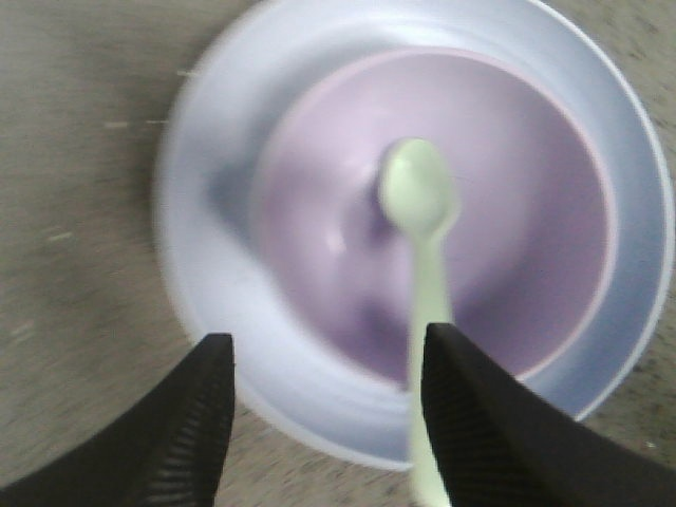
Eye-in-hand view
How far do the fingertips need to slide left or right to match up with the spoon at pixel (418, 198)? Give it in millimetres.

right by 45 mm

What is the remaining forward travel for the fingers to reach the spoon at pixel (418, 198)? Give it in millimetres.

129 mm

